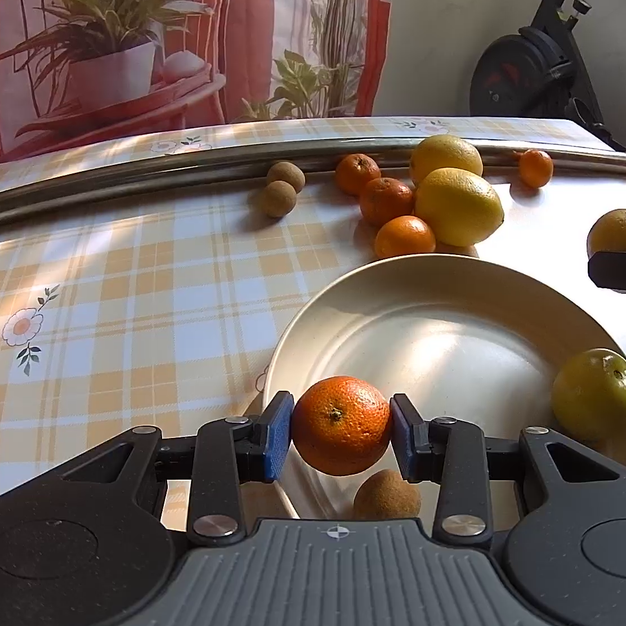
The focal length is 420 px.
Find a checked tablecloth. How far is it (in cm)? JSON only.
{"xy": [66, 287], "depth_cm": 23.0}
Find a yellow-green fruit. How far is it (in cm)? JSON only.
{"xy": [595, 392], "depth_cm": 16.2}
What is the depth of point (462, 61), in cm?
131.5
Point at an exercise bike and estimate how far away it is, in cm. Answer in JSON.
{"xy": [544, 62], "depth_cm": 96.7}
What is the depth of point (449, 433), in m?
0.098
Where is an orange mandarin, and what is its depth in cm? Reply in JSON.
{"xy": [341, 425], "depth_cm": 12.7}
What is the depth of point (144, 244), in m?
0.265
